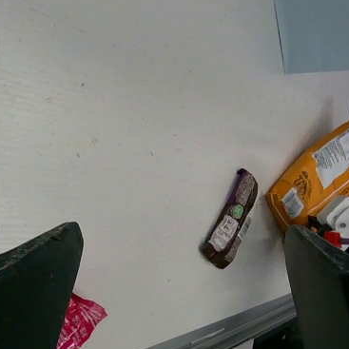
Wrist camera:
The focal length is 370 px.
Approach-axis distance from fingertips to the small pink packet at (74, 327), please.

0.6 inches.

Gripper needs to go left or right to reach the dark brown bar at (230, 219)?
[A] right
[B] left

[A] right

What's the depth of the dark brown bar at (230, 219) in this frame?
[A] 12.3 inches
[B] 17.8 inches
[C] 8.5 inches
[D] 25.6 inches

[B] 17.8 inches

